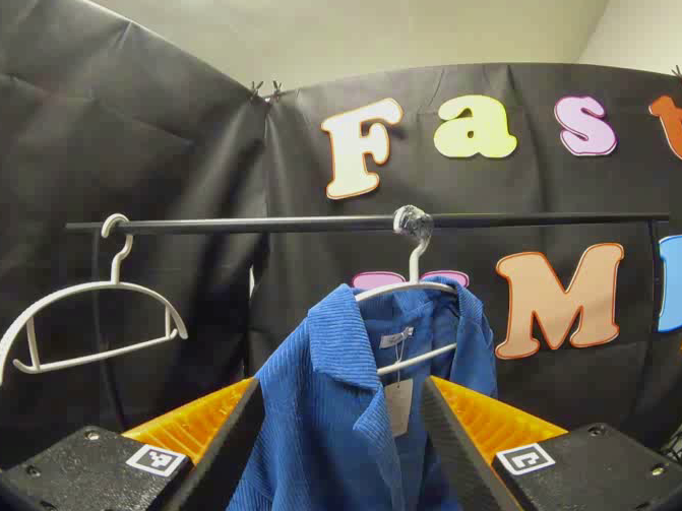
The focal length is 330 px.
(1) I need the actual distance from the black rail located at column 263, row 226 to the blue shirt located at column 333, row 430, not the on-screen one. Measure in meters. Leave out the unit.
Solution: 0.218
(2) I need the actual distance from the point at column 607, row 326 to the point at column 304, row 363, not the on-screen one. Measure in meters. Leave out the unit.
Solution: 0.721
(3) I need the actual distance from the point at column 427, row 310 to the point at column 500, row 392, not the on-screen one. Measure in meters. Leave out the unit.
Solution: 0.493
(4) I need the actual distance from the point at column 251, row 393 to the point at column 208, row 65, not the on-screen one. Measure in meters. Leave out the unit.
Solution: 1.045
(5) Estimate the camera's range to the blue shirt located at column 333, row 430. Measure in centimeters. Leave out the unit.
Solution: 21.0
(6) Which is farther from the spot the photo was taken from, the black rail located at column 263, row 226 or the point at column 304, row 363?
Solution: black rail located at column 263, row 226
